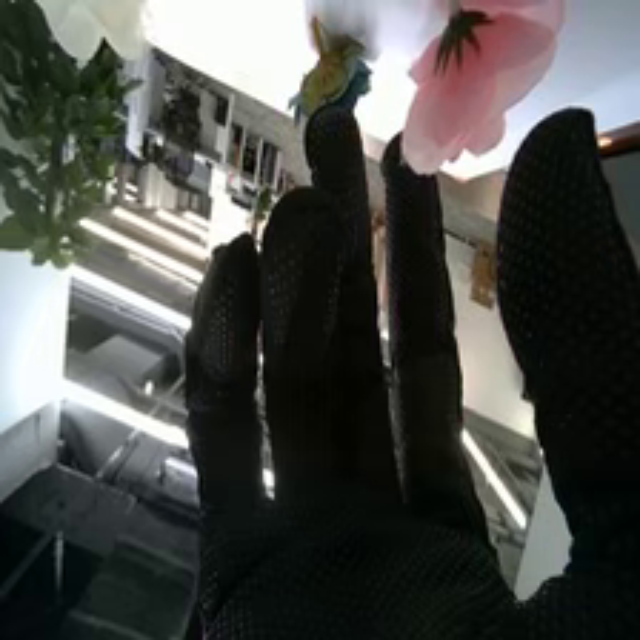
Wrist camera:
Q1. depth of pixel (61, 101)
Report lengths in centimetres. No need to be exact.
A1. 232 cm

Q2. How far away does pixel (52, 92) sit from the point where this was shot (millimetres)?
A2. 2298 mm

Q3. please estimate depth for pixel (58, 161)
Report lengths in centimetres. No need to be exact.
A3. 241 cm

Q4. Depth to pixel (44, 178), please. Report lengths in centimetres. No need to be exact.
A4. 241 cm

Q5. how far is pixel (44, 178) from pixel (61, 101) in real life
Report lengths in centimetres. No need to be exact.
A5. 37 cm

